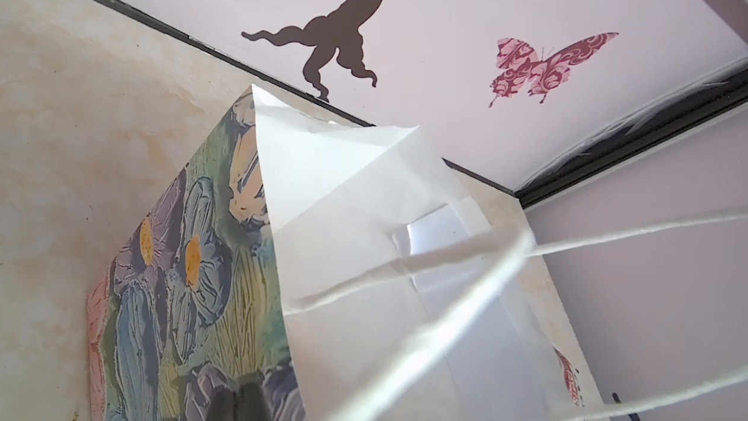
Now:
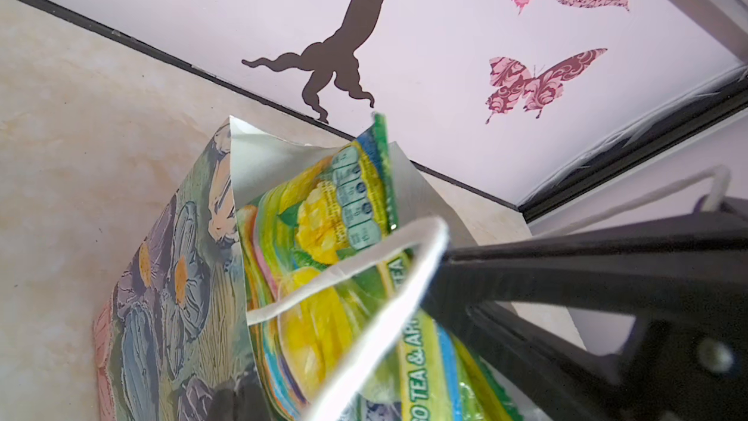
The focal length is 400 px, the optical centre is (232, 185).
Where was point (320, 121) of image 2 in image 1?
[321, 99]
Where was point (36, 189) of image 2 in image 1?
[23, 162]
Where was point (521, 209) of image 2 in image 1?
[518, 194]
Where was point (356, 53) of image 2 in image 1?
[361, 29]
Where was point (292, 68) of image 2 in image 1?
[294, 43]
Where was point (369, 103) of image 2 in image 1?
[371, 82]
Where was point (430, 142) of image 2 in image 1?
[431, 123]
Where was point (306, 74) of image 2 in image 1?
[308, 50]
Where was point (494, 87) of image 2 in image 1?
[500, 69]
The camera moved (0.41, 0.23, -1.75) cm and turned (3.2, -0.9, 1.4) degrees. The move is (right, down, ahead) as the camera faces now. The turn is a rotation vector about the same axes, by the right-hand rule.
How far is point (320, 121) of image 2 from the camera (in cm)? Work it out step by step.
Match in image 1: (321, 99)
Lens distortion: small
With the camera's turn undone = (321, 99) rotated by (-3.2, 0.9, -1.4) degrees = (325, 120)
Parallax in x = 325 - 320 = 5 px, too small to triangulate
Depth ≈ 73.4 cm
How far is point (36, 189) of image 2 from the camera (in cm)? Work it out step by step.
Match in image 1: (23, 162)
Lens distortion: small
With the camera's turn undone = (23, 162) rotated by (-3.2, 0.9, -1.4) degrees = (31, 189)
Parallax in x = 31 - 36 = -5 px, too small to triangulate
Depth ≈ 40.1 cm
